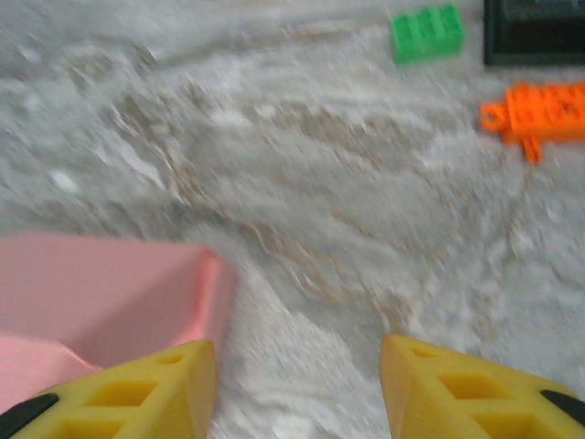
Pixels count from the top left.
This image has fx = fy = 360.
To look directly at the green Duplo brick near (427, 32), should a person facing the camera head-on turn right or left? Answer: left
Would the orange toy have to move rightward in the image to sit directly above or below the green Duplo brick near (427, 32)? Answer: no
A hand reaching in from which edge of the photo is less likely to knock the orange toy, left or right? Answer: left
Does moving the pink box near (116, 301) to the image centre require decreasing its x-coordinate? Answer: no
